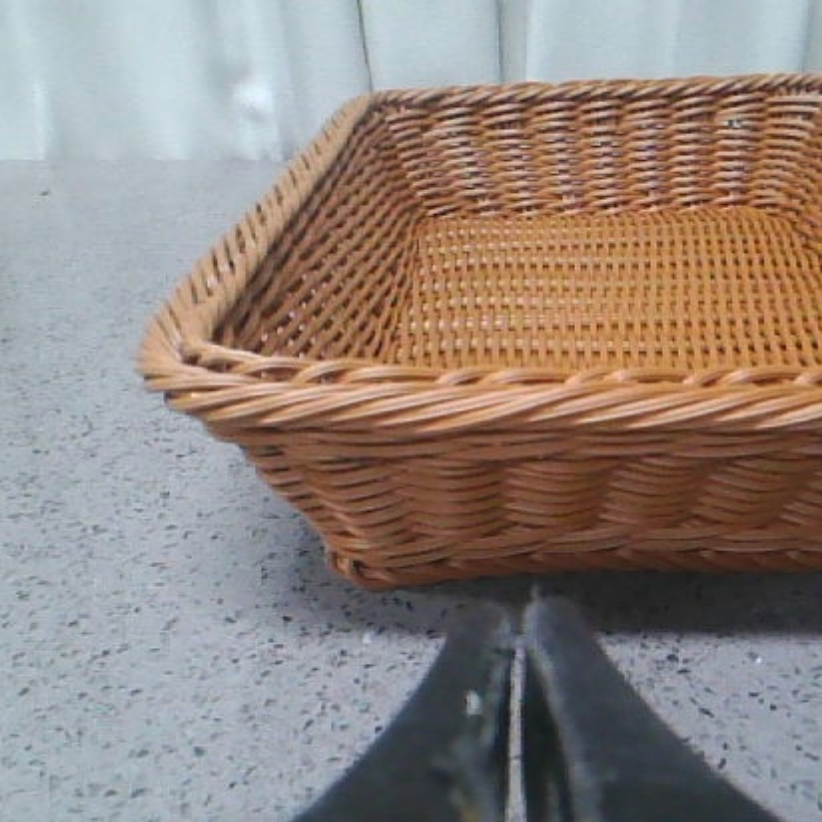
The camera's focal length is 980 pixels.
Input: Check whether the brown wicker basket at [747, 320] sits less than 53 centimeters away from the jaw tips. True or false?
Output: True.
